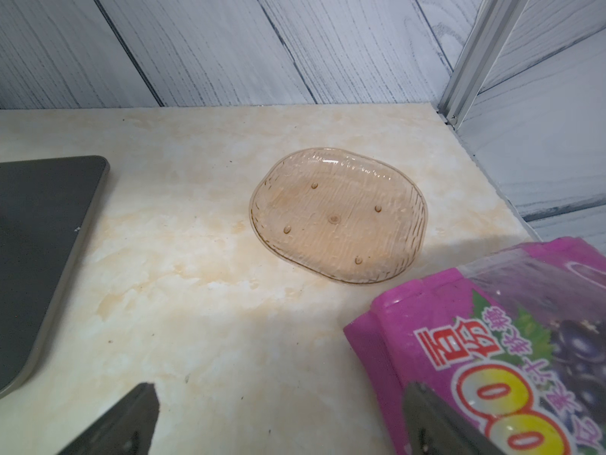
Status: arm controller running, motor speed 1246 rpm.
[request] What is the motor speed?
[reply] The motor speed is 1246 rpm.
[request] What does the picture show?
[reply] A clear, brownish dish sits on a cream marbled surface between a dark flat object and a bright purple-pink package, with pale wood-look panels behind.
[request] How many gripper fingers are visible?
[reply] Two gripper fingers are visible at the bottom edge.
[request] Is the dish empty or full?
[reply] The dish is empty.
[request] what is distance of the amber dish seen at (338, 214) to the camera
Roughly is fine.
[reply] 0.24 m
